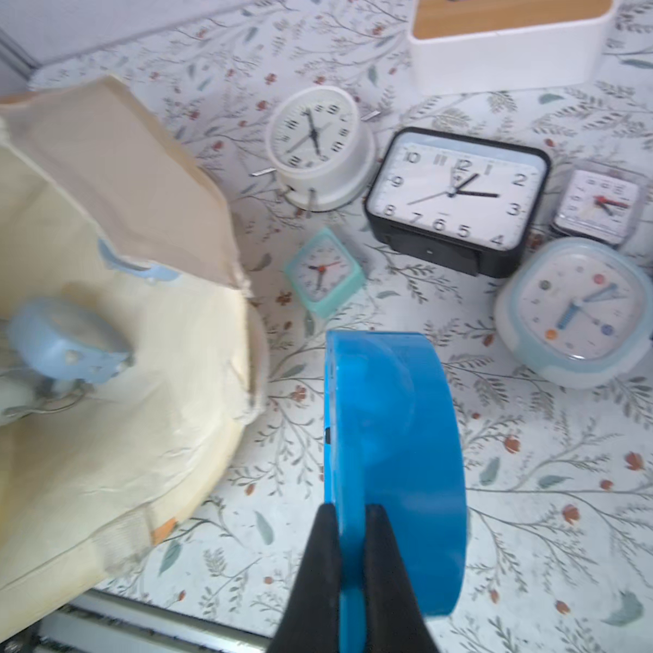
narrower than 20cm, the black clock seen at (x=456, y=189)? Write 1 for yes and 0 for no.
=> 1
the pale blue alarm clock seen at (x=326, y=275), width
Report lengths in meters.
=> Approx. 0.062m.
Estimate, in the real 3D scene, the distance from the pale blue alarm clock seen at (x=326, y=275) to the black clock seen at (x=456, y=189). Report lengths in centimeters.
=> Approx. 13.8cm.
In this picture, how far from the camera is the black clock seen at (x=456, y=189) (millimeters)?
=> Approx. 325mm.
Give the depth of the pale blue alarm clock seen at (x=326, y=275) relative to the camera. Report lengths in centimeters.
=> Approx. 34.7cm.
